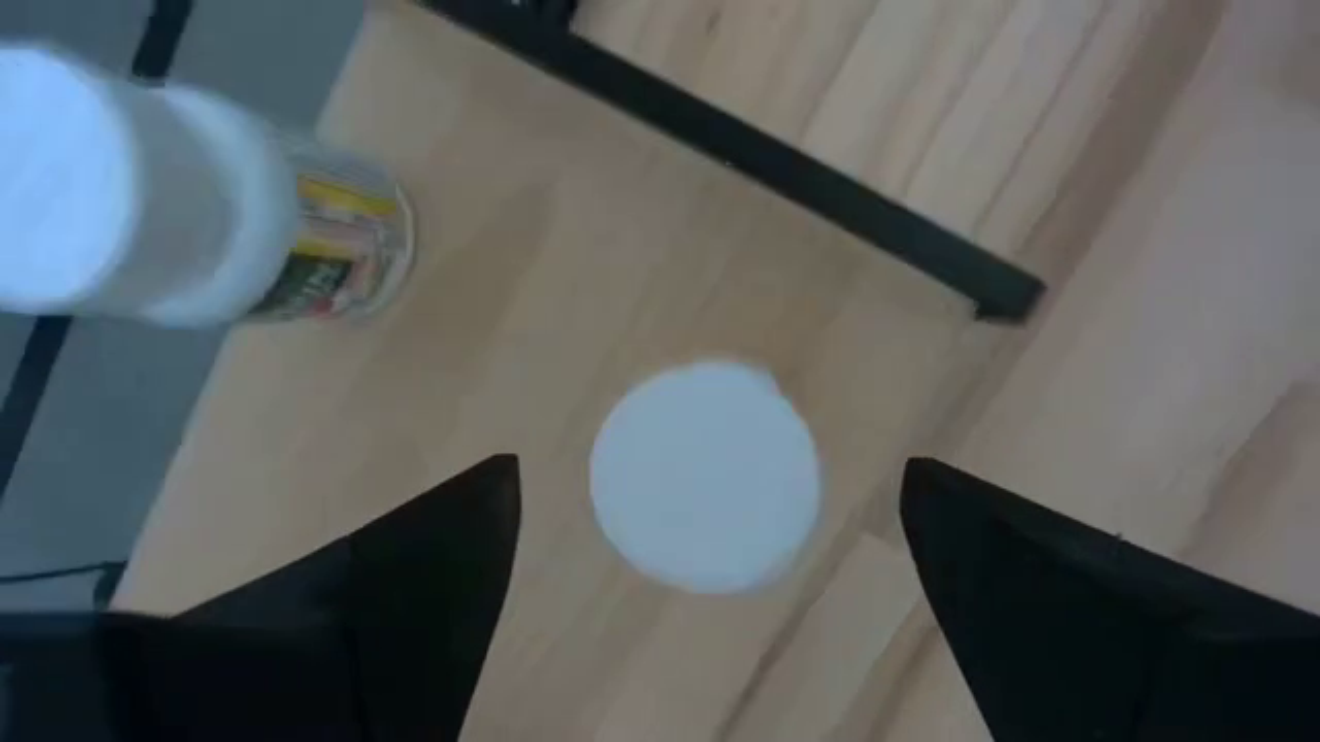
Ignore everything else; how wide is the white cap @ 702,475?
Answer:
4.5 cm.
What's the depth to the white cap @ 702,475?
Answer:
12.8 cm.
